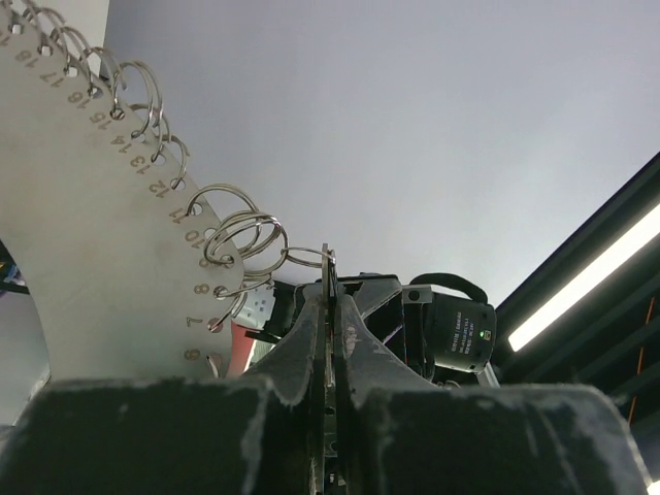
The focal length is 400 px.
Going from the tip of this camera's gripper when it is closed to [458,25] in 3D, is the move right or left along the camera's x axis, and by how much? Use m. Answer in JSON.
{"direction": "right", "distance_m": 0.181}

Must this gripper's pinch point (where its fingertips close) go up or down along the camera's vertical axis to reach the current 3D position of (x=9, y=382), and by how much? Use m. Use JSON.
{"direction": "down", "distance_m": 0.174}

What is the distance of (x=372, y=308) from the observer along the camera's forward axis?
181 mm

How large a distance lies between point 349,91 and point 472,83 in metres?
0.197

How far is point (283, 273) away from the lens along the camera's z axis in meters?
0.815

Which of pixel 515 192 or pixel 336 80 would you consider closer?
pixel 336 80

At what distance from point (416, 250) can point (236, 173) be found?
0.391 metres

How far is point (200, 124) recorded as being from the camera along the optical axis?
0.647 meters

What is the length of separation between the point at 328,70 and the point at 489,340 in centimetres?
47.9

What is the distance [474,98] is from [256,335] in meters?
0.504

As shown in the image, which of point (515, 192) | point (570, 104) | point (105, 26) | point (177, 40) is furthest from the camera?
point (515, 192)

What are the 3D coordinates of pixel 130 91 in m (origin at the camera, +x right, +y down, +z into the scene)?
(-0.315, -0.238, 0.610)

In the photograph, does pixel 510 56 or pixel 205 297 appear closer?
pixel 205 297

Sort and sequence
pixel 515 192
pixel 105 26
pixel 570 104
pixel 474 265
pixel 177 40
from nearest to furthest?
pixel 105 26 → pixel 177 40 → pixel 570 104 → pixel 515 192 → pixel 474 265

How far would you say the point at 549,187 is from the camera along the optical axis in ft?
2.463

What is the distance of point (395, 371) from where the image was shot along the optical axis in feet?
0.255

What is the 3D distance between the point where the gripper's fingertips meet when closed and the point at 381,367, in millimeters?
71

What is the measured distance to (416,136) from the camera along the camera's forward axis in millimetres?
686

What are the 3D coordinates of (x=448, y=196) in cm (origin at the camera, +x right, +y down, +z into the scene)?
(21.1, -9.5, 76.2)

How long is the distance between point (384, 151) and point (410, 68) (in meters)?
0.140

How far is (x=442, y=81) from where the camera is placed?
24.85 inches

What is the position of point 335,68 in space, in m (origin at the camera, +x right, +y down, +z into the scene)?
(-0.001, -0.271, 0.610)

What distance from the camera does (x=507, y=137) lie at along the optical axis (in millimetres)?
688

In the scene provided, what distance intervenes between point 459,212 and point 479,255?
0.424 feet

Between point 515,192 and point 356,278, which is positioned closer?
point 356,278

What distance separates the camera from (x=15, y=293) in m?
0.497

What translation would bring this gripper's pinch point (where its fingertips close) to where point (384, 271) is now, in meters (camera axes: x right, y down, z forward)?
(0.105, 0.035, 0.724)
